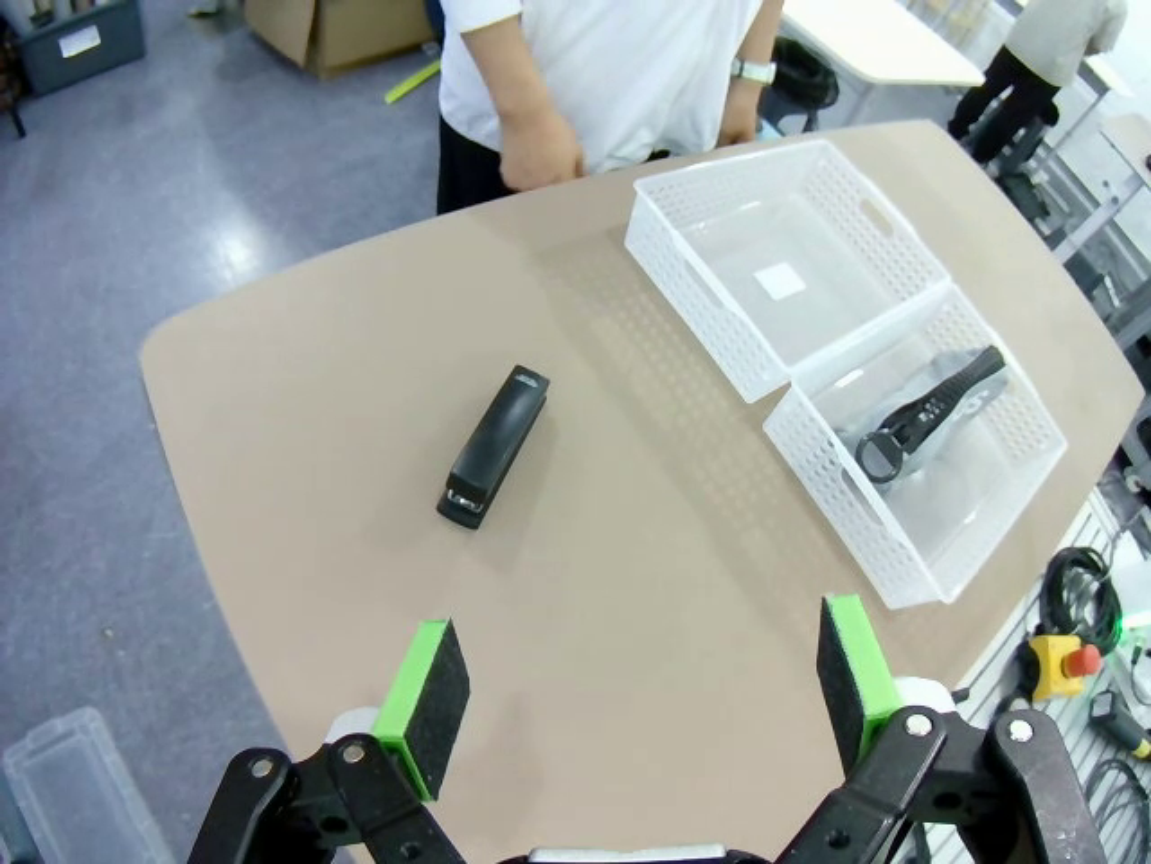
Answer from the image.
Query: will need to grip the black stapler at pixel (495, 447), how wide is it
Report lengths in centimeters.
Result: The real-world width of the black stapler at pixel (495, 447) is close to 3.2 cm.
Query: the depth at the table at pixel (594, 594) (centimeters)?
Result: From the viewpoint of this photo, the table at pixel (594, 594) is 44.6 cm away.
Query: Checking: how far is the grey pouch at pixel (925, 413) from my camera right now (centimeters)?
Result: Along the camera's viewing axis, the grey pouch at pixel (925, 413) is 48.1 cm out.
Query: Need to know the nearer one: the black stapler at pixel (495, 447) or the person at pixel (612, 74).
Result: The black stapler at pixel (495, 447) and the person at pixel (612, 74) differ in depth, and the closer of them is the black stapler.
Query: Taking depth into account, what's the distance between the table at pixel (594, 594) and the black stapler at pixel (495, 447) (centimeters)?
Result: The table at pixel (594, 594) and the black stapler at pixel (495, 447) are 12.5 cm apart.
